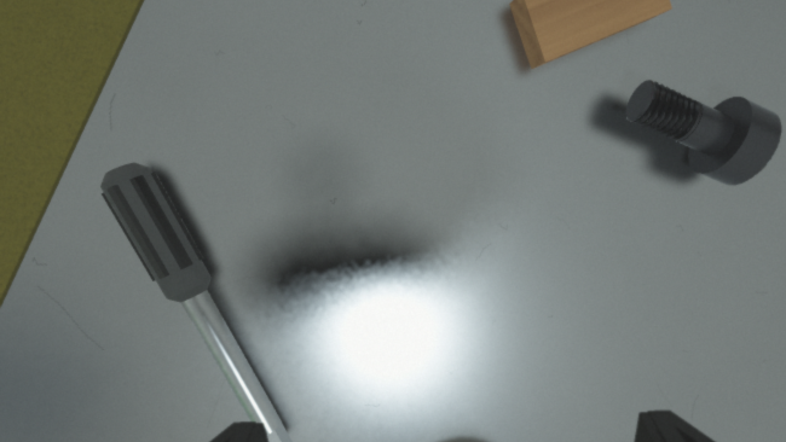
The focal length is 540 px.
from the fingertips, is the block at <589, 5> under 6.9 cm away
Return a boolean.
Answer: false
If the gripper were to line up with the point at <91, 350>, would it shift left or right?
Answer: Should be left.
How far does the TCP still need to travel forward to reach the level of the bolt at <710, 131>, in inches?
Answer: 4.7 in along the approach axis.
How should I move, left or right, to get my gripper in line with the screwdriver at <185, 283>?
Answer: Left.
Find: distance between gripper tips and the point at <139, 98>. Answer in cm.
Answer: About 15.5 cm straight-line.
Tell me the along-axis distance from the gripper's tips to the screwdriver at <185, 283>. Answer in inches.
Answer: 3.1 in in the pointing direction.
